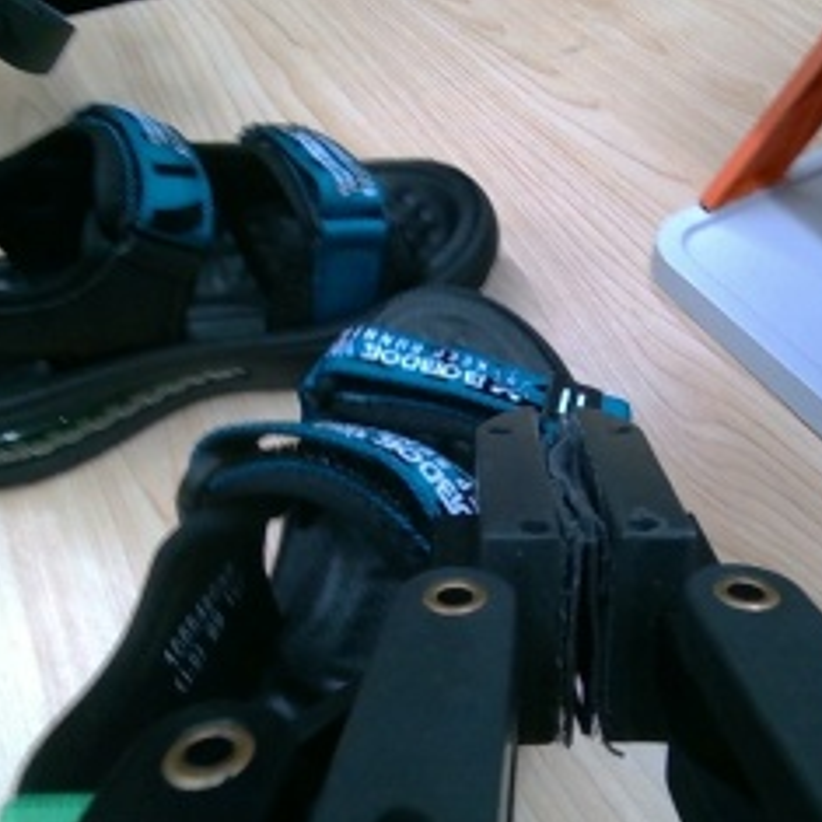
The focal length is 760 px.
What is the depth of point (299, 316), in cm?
22.9
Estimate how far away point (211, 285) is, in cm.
23.3
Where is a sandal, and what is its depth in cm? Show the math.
Position in the image: (183, 271)
Endpoints: (125, 108), (170, 409)
Size in the image = sqrt((170 - 125)^2 + (409 - 108)^2) = 304 px
Physical size ≈ 8.6 cm
Depth = focal length * physical size / size in the image = 760 * 8.6 / 304 = 21.5 cm
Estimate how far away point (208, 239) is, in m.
0.199
